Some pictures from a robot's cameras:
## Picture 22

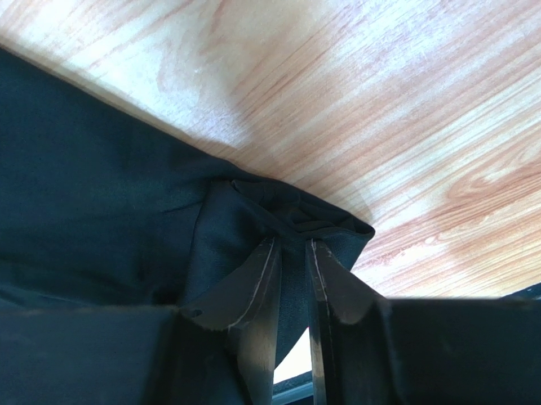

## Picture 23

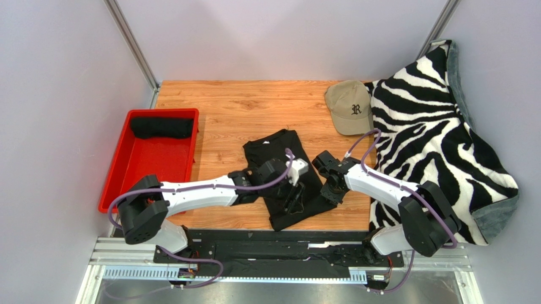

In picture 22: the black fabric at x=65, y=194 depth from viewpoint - 0.147 metres.
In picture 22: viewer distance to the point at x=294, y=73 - 0.123 metres.
